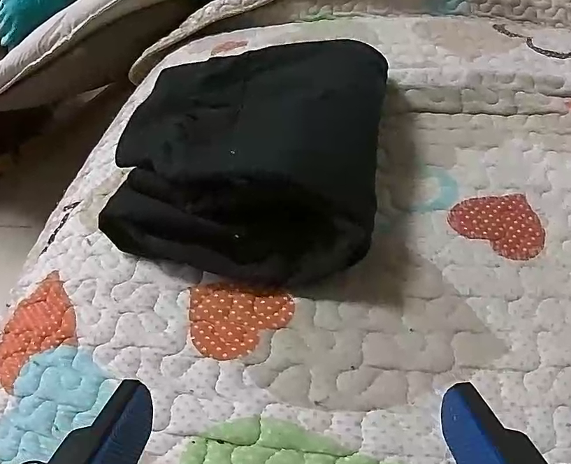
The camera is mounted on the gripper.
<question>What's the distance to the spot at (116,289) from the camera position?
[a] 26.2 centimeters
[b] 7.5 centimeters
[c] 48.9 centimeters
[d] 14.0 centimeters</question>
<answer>a</answer>
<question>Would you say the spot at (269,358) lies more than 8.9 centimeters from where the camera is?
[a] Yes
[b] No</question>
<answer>a</answer>
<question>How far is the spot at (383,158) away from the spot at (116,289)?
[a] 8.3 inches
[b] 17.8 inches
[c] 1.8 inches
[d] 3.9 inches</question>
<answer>a</answer>
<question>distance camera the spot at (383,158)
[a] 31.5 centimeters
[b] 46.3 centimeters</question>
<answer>a</answer>
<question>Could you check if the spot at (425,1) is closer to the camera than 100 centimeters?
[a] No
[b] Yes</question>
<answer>b</answer>
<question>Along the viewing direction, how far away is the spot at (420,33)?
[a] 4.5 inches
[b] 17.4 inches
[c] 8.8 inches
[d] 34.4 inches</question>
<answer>b</answer>
